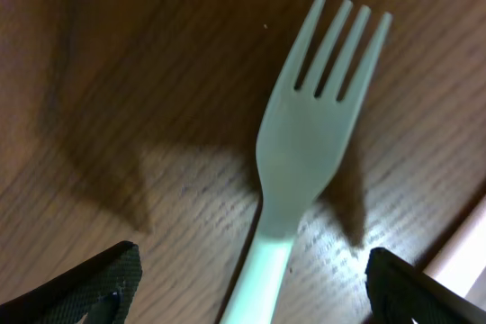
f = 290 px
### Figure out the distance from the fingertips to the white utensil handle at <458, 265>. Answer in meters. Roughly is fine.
Roughly 0.08 meters.

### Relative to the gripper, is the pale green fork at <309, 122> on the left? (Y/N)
N.

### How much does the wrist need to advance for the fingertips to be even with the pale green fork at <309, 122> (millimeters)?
Roughly 14 millimeters.

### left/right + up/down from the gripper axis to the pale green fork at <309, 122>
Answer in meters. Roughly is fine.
Right: 0.02 meters and up: 0.04 meters.

